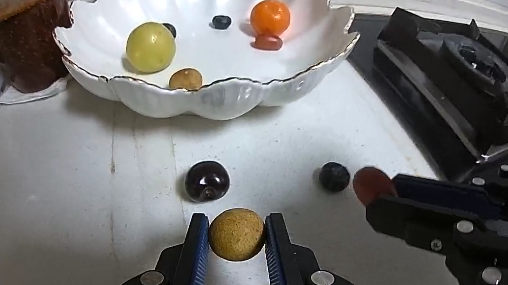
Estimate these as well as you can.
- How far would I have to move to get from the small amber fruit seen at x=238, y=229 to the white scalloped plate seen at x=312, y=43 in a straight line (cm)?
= 24.5
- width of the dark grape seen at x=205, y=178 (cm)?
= 2.8
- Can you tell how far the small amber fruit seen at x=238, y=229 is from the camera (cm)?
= 10.8
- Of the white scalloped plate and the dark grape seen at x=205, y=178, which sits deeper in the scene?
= white scalloped plate
